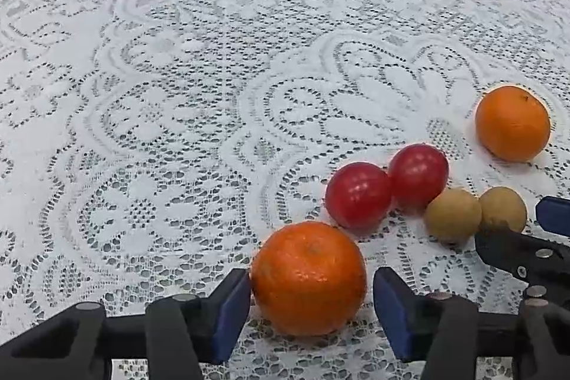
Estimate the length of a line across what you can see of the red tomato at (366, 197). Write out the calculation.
Real size ≈ 3.0 cm
Opposite edges: (327, 188), (390, 204)
Apparent size = √((390 - 327)² + (204 - 188)²) = 65 px
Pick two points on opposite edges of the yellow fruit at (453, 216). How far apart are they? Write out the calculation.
Real size ≈ 2.6 cm
Opposite edges: (441, 241), (466, 191)
Apparent size = √((466 - 441)² + (241 - 191)²) = 56 px
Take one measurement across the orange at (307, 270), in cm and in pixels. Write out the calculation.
Real size ≈ 4.2 cm
Opposite edges: (298, 224), (320, 335)
Apparent size = √((320 - 298)² + (335 - 224)²) = 113 px
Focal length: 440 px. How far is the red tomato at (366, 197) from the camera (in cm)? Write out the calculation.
Distance = focal length × real size / apparent size = 440 × 3.0 / 65 = 20.3 cm
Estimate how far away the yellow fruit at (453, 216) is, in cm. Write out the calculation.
Distance = focal length × real size / apparent size = 440 × 2.6 / 56 = 20.4 cm
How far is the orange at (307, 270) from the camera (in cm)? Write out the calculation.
Distance = focal length × real size / apparent size = 440 × 4.2 / 113 = 16.4 cm
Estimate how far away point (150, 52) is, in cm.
28.8
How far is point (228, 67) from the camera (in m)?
0.285
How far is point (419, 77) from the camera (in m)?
0.300
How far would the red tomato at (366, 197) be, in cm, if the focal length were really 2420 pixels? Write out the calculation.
Distance = focal length × real size / apparent size = 2420 × 3.0 / 65 = 111.7 cm
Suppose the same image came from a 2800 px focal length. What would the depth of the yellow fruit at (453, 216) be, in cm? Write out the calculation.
Distance = focal length × real size / apparent size = 2800 × 2.6 / 56 = 130.0 cm
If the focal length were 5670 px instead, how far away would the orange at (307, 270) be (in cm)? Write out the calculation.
Distance = focal length × real size / apparent size = 5670 × 4.2 / 113 = 210.7 cm
